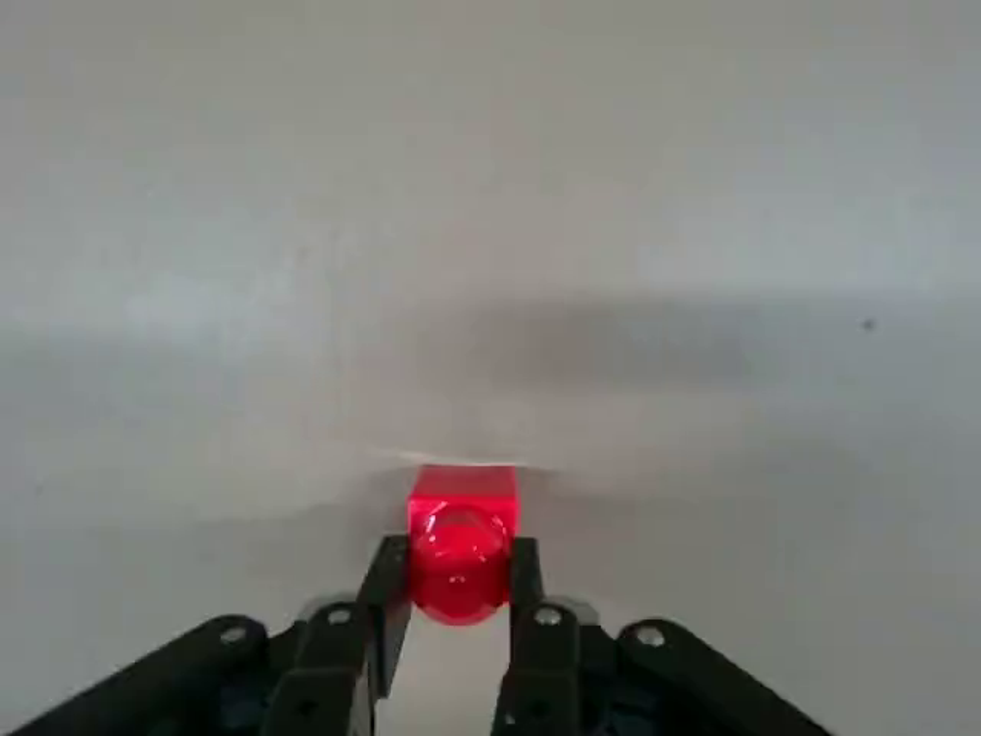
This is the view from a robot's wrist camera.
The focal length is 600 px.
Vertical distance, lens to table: 0.184 metres
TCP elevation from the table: 0.035 metres
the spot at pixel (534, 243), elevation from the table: 0.000 metres
